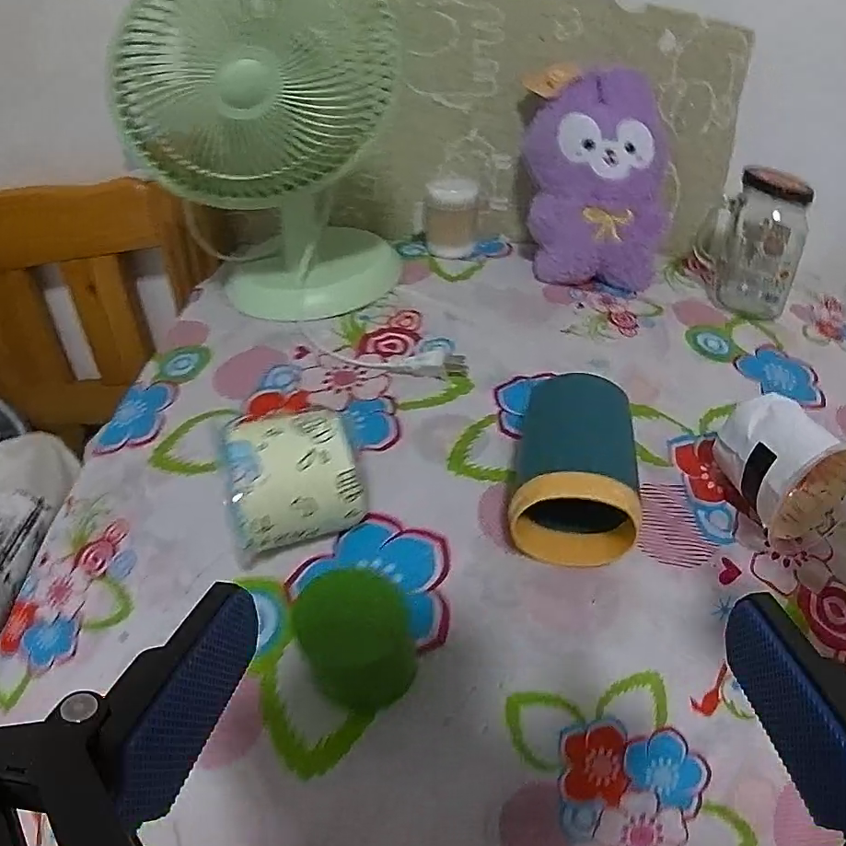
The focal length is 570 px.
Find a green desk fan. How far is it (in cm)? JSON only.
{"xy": [262, 115], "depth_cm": 31.7}
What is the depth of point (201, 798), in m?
0.186
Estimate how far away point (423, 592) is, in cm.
28.1
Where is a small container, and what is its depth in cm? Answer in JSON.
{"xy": [450, 215], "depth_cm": 54.4}
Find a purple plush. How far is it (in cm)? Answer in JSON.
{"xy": [596, 174], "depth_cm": 47.5}
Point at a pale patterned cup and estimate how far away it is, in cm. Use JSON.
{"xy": [290, 488], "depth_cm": 25.8}
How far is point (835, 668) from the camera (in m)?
0.078
